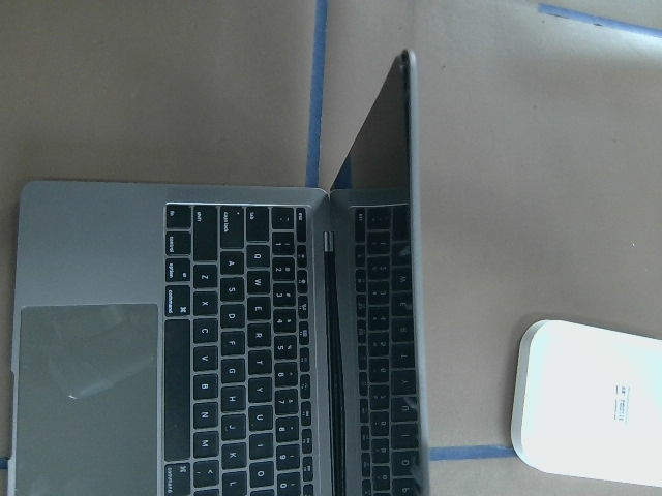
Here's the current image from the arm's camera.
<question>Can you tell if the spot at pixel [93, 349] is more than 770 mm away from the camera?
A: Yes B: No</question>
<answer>B</answer>
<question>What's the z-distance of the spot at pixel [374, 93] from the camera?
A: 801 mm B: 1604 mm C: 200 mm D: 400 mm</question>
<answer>D</answer>
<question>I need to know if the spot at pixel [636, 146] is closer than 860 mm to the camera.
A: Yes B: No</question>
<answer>A</answer>
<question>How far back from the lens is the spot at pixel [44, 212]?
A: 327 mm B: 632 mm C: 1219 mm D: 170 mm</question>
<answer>A</answer>
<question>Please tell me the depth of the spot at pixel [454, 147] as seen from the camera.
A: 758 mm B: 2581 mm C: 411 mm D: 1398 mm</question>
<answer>C</answer>
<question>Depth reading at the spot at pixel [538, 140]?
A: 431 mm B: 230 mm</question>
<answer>A</answer>
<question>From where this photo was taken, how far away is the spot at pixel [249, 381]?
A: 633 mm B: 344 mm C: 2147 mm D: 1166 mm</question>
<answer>B</answer>
